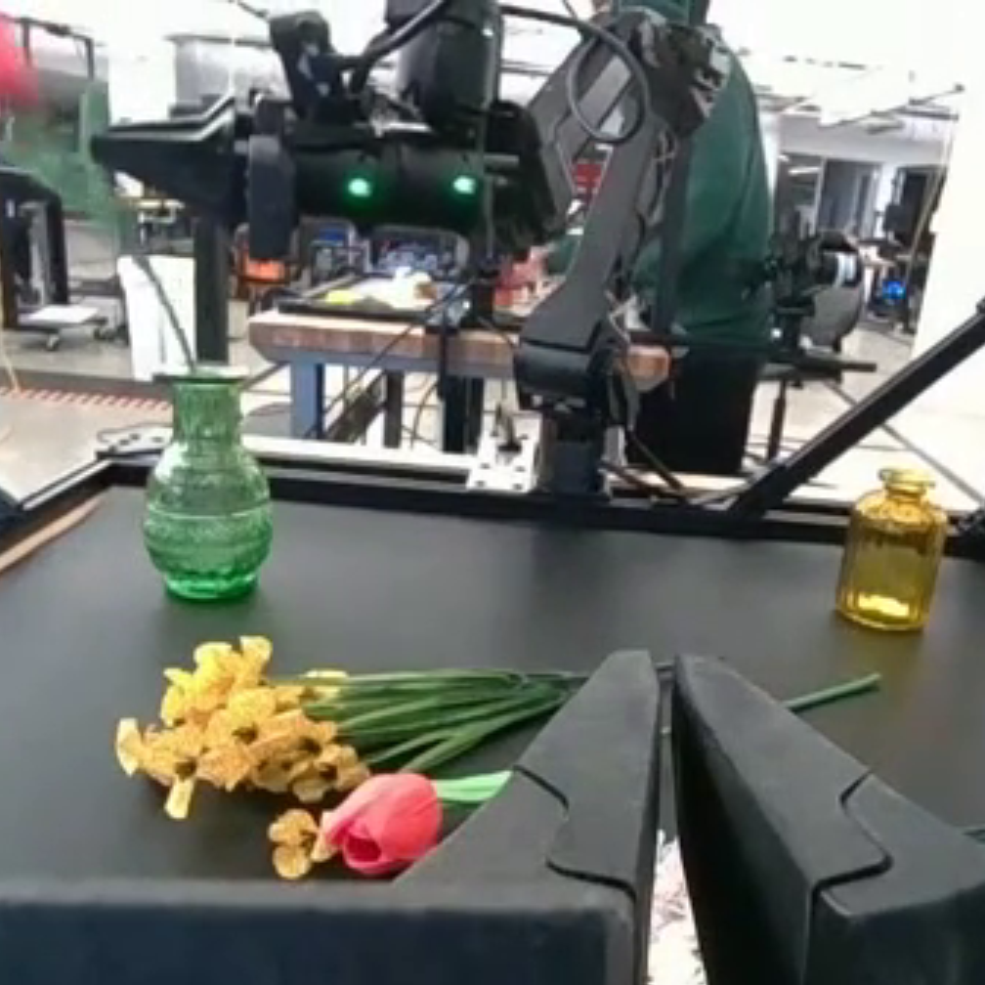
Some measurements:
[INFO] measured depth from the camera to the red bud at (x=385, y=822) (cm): 35
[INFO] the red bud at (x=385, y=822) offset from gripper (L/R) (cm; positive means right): -8
